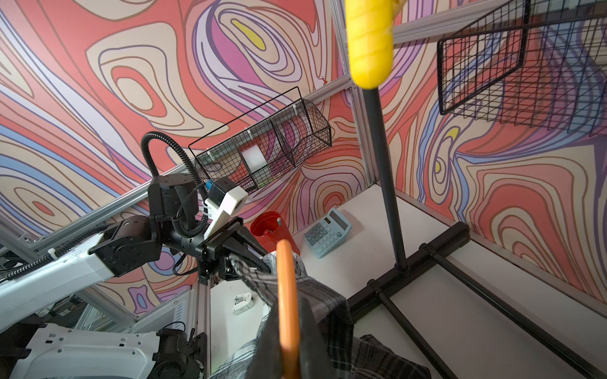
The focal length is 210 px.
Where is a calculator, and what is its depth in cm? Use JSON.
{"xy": [325, 234], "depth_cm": 69.6}
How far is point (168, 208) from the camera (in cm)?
35.3
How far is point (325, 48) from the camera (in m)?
0.637
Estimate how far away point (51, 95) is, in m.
0.478
